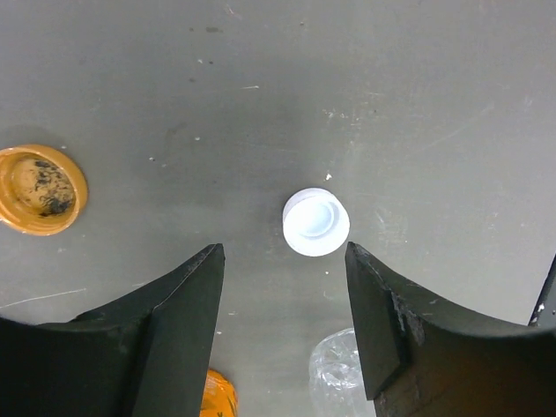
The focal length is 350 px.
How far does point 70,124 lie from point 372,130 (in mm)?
135

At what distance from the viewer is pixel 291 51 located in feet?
0.470

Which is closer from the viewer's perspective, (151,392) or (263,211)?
(151,392)

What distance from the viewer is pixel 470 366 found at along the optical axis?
0.050 m

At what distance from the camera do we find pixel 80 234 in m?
0.172

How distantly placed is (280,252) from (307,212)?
0.033 meters

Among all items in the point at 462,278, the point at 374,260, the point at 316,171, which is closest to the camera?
the point at 374,260

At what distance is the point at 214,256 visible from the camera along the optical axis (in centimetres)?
13.5

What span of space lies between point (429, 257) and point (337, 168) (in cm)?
7.5

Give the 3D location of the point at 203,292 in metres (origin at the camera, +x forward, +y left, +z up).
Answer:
(0.119, 0.026, -0.029)

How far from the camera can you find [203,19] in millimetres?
137

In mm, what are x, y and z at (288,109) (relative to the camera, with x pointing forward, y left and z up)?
(153, -5, 44)

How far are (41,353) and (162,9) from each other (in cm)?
13.4

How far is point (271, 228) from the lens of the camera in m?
0.176

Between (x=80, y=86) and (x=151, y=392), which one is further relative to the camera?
(x=80, y=86)

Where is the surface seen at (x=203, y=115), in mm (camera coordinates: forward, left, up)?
(152, 33, 41)

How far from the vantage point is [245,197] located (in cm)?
16.9

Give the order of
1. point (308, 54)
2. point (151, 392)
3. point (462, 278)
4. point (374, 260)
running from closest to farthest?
point (151, 392) → point (374, 260) → point (308, 54) → point (462, 278)

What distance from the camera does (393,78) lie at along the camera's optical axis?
14.9 cm

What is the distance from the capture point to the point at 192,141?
0.156 meters

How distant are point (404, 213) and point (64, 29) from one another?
171mm

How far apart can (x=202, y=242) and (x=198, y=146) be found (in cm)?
5.0

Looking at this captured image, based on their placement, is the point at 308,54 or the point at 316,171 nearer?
the point at 308,54
